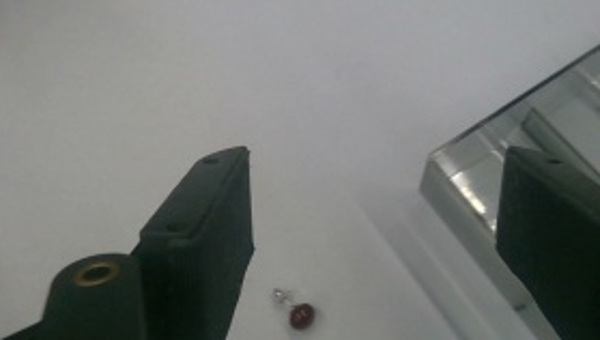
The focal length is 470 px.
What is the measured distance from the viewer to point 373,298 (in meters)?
0.195

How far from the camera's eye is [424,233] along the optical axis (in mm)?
205

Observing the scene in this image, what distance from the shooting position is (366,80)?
0.239 m

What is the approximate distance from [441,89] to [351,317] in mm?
121

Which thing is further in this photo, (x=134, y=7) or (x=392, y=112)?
(x=134, y=7)

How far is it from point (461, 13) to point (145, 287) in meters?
0.238

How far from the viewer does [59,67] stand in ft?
0.837

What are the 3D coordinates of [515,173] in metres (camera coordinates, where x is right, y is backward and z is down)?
(0.042, -0.090, 0.001)

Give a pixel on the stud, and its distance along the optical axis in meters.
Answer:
(300, 315), 0.188 meters

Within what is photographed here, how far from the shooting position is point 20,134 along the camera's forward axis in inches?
9.42

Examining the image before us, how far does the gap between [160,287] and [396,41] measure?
0.211 meters

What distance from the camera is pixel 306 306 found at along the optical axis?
18.8 centimetres

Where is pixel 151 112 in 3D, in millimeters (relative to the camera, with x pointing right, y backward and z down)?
(-75, -239, -29)

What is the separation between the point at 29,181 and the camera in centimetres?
22.8

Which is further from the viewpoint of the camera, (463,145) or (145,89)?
(145,89)

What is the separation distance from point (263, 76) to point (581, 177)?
184 mm

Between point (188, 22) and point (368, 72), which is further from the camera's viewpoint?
point (188, 22)

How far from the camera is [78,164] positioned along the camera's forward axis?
0.230 m
